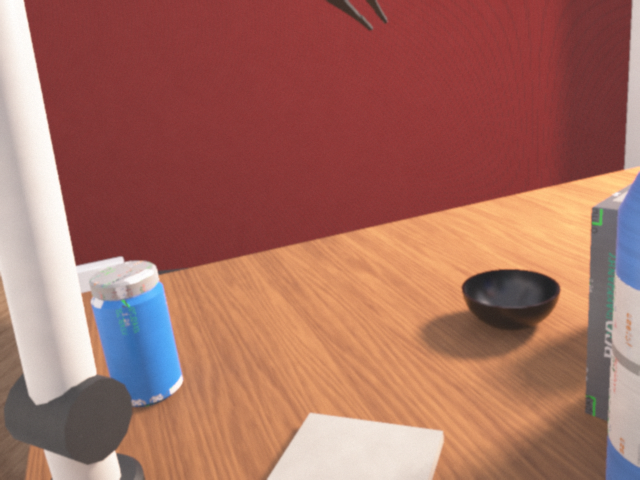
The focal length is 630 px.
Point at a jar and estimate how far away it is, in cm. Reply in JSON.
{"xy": [136, 331], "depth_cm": 52.8}
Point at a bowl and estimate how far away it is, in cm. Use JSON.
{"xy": [511, 295], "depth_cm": 65.5}
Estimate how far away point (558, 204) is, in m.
0.961
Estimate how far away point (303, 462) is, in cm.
44.7
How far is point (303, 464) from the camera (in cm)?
44.5
